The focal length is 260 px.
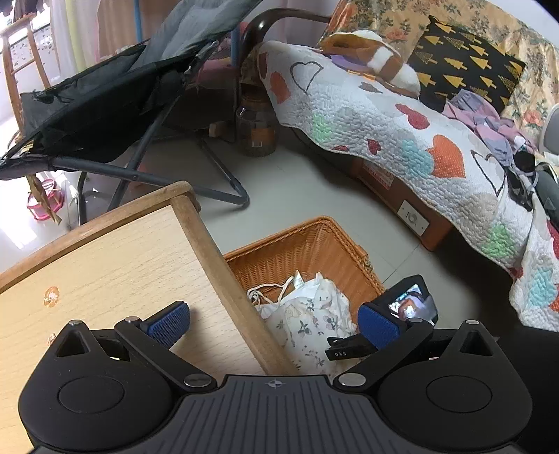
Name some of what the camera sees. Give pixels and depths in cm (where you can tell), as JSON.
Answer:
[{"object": "black folding chair", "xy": [105, 105], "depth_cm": 37.4}, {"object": "lit screen", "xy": [412, 304], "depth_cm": 25.9}, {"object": "glass jar", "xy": [255, 129]}, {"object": "heart-patterned quilt", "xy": [402, 140], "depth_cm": 53.1}, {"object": "light wooden table", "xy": [105, 265], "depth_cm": 17.4}]

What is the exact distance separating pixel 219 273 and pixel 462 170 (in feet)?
1.810

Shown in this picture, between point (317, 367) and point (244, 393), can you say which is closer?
point (244, 393)

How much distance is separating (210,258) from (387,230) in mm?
780

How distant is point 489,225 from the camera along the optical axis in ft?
1.411

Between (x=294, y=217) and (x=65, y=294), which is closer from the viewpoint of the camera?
(x=65, y=294)

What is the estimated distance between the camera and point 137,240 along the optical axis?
190mm

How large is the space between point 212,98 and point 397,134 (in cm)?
81.9

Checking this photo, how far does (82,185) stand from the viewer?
0.857 metres

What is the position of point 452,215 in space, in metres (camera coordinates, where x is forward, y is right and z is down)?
(0.518, 0.418, -0.065)

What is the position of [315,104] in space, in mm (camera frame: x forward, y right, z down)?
(669, 112, -392)

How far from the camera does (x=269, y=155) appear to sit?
3.361 feet

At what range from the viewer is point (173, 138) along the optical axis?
106.0 cm

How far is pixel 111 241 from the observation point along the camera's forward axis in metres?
0.187

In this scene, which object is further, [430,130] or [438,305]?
[438,305]

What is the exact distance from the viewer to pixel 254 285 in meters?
0.635

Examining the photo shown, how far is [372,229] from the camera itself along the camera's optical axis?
0.830 m

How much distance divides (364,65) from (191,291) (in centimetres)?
86.3
